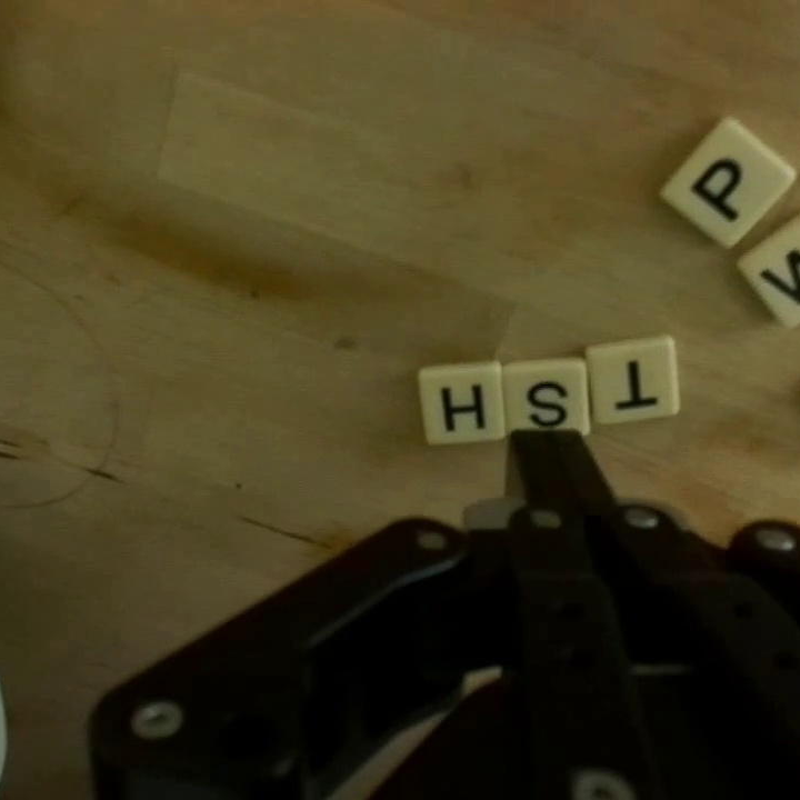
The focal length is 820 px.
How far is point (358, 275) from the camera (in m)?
0.179
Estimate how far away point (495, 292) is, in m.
0.178
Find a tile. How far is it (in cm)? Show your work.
Position in the image: (730, 181)
Edges: (693, 153), (764, 213)
Size in pixels = √((764 - 693)² + (213 - 153)²) = 93 px
Physical size ≈ 1.9 cm
Depth = focal length · physical size / size in pixels = 820 · 1.9 / 93 = 16.8 cm
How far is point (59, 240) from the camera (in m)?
0.182
